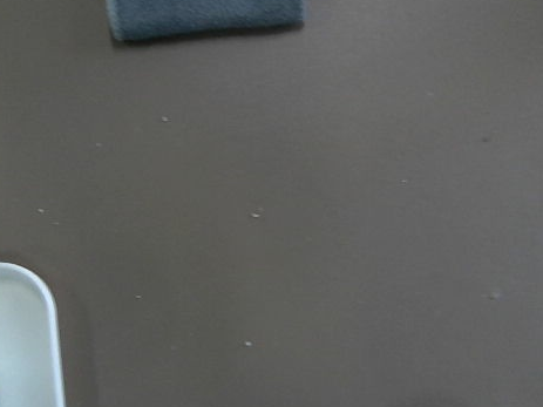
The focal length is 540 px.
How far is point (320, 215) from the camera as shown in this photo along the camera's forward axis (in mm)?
332

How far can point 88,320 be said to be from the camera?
0.33m

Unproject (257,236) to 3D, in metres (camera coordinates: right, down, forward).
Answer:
(-0.009, 0.020, 0.331)

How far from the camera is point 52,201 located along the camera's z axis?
335 millimetres

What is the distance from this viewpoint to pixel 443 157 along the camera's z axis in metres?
0.34

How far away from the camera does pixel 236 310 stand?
0.33 metres

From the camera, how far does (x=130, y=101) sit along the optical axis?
1.116ft

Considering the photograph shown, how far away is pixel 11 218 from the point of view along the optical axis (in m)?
0.33

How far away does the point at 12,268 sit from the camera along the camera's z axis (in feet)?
1.05

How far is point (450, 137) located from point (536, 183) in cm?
5.7

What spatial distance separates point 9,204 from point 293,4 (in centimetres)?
21.6

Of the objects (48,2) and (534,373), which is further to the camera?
(48,2)

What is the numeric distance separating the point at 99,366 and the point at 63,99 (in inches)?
6.64

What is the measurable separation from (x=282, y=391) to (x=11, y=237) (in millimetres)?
192

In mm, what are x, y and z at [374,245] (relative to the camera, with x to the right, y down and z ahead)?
(62, 25, 330)

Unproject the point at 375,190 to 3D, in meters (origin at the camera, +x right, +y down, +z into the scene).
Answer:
(0.063, -0.008, 0.333)

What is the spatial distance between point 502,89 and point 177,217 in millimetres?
214

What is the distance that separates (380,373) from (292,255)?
86 millimetres

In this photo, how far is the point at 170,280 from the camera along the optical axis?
12.96 inches
